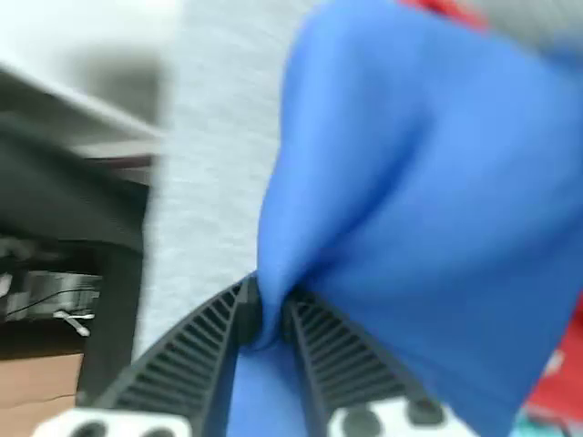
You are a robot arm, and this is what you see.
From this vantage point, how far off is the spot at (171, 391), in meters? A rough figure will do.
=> The spot at (171, 391) sits about 0.08 meters away.
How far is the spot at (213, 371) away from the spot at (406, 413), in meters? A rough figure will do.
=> Best guess: 0.04 meters.
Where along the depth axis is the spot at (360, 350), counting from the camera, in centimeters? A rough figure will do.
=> Roughly 10 centimeters from the viewpoint.
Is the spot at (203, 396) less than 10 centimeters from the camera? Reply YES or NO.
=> YES
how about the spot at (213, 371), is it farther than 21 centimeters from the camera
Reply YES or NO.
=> NO
